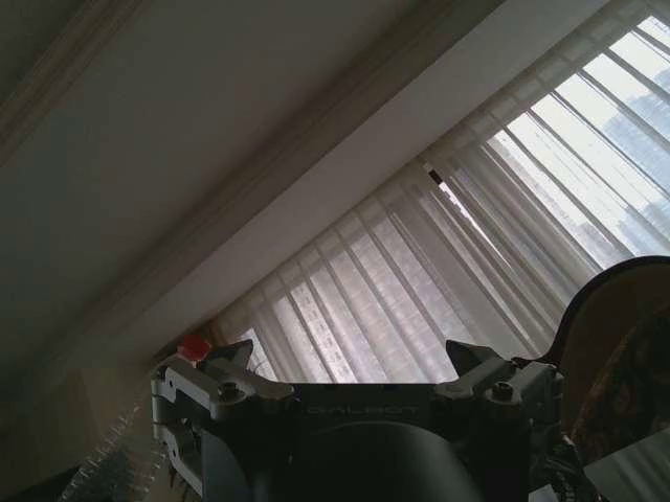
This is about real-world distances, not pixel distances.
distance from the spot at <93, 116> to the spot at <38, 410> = 2.249 metres.
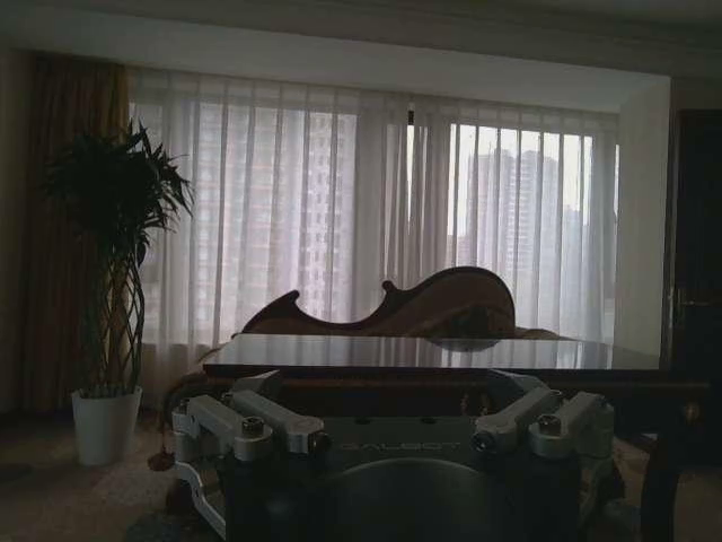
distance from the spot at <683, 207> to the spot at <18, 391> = 4.151 metres.
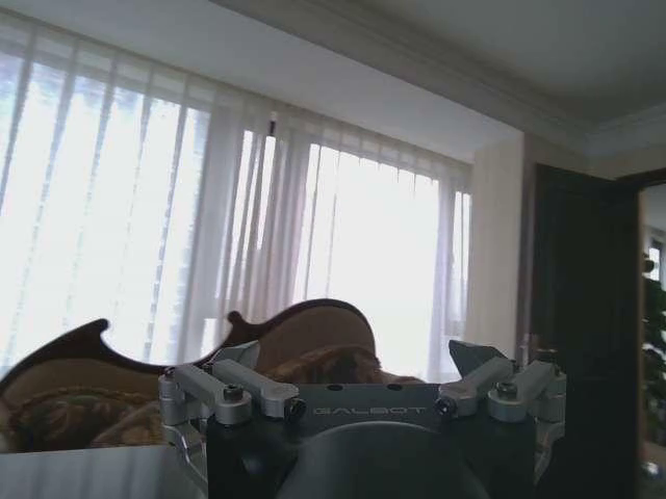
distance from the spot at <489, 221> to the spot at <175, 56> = 2.122 metres.
